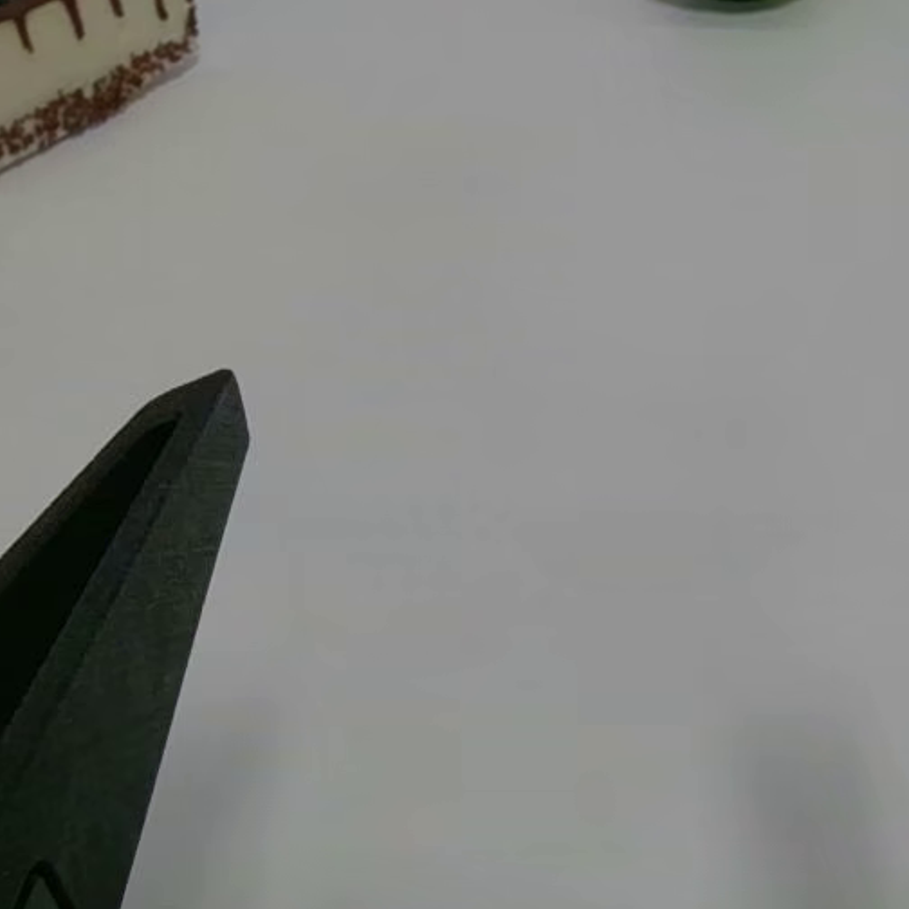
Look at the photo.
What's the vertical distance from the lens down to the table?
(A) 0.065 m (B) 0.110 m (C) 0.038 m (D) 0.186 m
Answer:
(D) 0.186 m
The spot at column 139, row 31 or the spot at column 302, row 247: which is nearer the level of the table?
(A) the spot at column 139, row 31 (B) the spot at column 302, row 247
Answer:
(B) the spot at column 302, row 247
